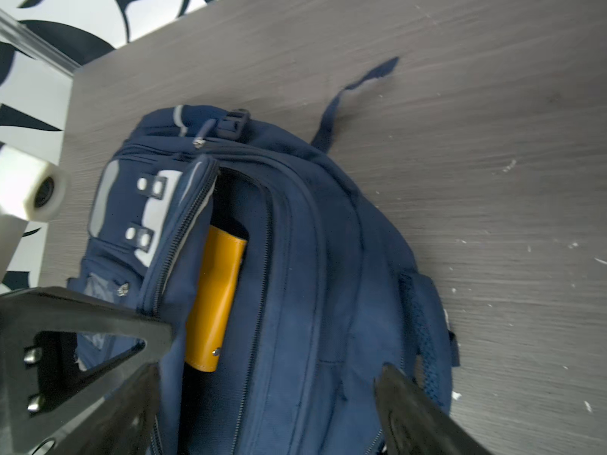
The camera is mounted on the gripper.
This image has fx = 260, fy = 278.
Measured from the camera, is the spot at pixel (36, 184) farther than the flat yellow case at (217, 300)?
no
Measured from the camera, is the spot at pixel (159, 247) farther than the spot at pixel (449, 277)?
no
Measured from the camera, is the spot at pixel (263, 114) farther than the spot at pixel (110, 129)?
no
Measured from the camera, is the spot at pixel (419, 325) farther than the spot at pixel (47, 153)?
no
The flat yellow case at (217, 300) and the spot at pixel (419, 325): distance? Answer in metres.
0.14 m
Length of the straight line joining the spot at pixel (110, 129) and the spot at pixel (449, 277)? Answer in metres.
0.61 m
